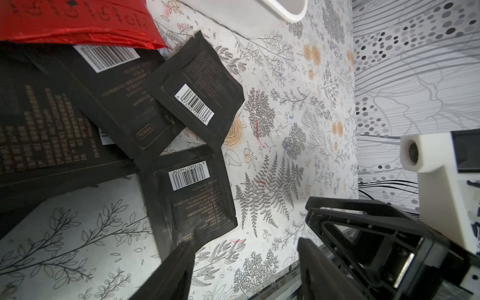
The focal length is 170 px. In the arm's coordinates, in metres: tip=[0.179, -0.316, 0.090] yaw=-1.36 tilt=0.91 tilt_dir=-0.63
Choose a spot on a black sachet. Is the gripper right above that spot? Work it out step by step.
Black sachet: pixel (194, 203)
Going straight down, the gripper lands at: (183, 217)
Error right in the picture: about 0.009 m
Error up in the picture: about 0.010 m
Picture right, in the arm's axes = (cos(yaw), sin(yaw)) = (cos(-1.36), sin(-1.36)) = (0.209, -0.978)
Picture up, in the arm's axes = (-sin(yaw), cos(yaw)) = (0.978, 0.209)
Move = error right * picture right + error up * picture up = 0.009 * (0.209, -0.978) + 0.010 * (0.978, 0.209) = (0.012, -0.007) m
Goal = tip + move = (0.179, -0.316) + (0.012, -0.007) = (0.191, -0.323) m
Distance to move = sqrt(0.012^2 + (-0.007)^2) = 0.014 m
Lined up (within 0.02 m)? 0.014 < 0.02, so yes
